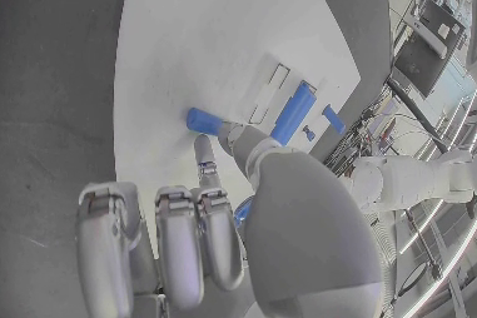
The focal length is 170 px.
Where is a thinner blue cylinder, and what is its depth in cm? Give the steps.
Position in the image: (296, 110)
Edges: (285, 107), (303, 120)
Apparent span = sqrt((303 - 285)^2 + (120 - 107)^2) = 22 px
Physical span ≈ 2.4 cm
Distance from the camera = focal length * physical span / apparent span = 170 * 2.4 / 22 = 18.5 cm
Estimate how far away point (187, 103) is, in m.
0.120
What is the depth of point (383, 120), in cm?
73.6
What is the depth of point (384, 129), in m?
0.794
